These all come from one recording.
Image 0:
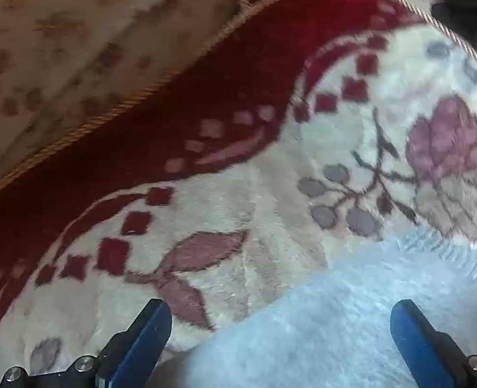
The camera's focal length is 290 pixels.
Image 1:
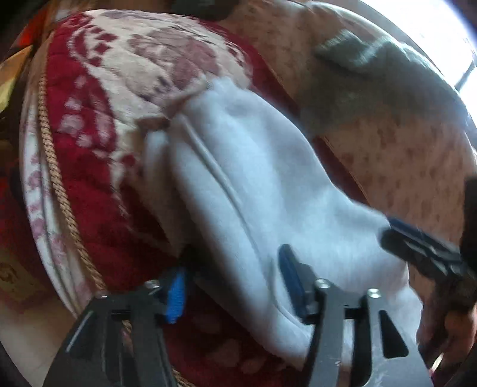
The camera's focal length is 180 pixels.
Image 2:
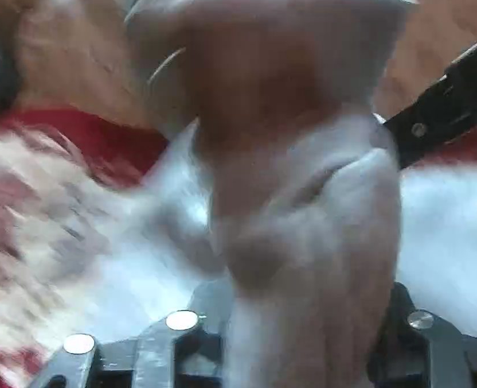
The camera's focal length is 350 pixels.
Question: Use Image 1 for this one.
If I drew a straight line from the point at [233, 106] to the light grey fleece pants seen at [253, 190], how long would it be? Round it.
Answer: Estimated: 7 centimetres.

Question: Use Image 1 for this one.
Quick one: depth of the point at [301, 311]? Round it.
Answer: 7 centimetres, roughly.

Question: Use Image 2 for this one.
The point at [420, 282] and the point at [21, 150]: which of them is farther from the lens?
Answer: I'd go with the point at [21, 150].

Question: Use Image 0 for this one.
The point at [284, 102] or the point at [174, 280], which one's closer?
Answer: Should be the point at [174, 280].

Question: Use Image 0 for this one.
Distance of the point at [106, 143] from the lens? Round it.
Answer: The camera is 25 centimetres from the point at [106, 143].

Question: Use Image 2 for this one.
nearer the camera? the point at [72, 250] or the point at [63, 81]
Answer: The nearer one is the point at [72, 250].

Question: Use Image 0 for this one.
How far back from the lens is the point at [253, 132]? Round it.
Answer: Estimated at 27 centimetres.

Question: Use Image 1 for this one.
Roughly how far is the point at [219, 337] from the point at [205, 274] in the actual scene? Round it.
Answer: About 5 centimetres apart.

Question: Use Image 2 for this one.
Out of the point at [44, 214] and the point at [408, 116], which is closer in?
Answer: Going with the point at [408, 116].

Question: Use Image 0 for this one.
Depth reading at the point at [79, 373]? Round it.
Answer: Looks like 6 centimetres.

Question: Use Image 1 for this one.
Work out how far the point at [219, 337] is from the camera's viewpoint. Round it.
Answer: Approximately 11 centimetres.

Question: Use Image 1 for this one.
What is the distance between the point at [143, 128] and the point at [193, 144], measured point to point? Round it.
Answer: Somewhere around 12 centimetres.

